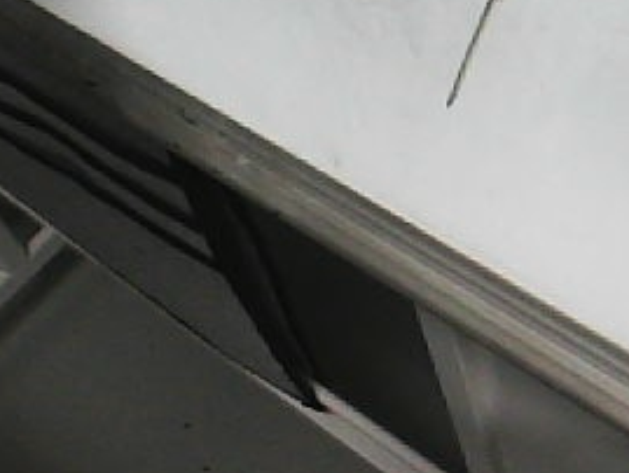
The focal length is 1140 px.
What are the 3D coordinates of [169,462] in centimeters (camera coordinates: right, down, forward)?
(-16.0, 25.0, 127.4)

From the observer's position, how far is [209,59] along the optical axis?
0.37m

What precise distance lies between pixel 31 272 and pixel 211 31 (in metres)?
1.10

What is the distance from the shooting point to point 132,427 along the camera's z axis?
4.304 feet

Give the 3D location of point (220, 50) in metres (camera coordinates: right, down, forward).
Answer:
(-0.029, -0.058, 0.362)

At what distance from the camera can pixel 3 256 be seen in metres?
1.37

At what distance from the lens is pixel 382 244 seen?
33.1cm

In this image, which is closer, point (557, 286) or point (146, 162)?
point (557, 286)

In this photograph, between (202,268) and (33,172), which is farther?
(33,172)

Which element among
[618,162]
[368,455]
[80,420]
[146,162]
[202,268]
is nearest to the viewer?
[618,162]

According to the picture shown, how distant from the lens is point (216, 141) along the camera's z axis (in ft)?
1.21

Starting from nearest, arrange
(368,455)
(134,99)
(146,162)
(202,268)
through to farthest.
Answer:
(134,99), (146,162), (202,268), (368,455)

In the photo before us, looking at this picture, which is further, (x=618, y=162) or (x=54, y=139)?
(x=54, y=139)

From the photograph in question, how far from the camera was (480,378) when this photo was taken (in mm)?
493

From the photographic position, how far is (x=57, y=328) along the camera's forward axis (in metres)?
1.42

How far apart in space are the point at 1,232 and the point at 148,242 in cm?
70.8

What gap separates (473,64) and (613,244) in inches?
2.37

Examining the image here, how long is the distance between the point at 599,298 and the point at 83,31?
211 mm

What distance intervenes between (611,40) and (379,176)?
0.270ft

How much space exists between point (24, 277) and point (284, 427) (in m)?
0.39

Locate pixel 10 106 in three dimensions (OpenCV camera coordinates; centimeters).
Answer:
(-17.5, -7.5, 67.1)

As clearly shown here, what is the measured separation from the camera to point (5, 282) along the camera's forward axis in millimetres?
1398

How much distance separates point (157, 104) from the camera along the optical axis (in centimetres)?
38.3
